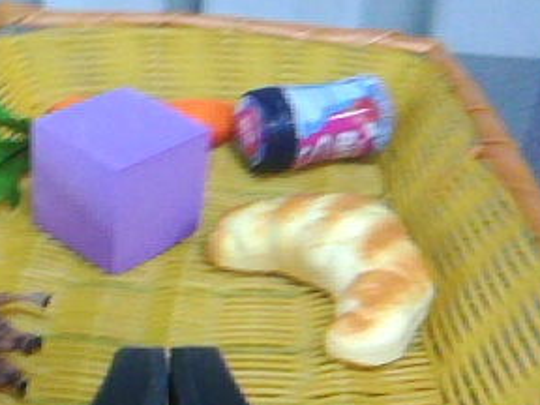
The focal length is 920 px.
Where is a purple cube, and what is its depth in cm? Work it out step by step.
Position in the image: (119, 156)
Opposite edges: (32, 180), (205, 180)
Size in pixels = 205 − 32 = 173 px
Real size ≈ 8.2 cm
Distance from the camera = focal length × real size / size in pixels = 920 × 8.2 / 173 = 43.6 cm
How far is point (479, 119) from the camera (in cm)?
45.6
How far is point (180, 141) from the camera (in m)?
0.419
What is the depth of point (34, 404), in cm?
33.8
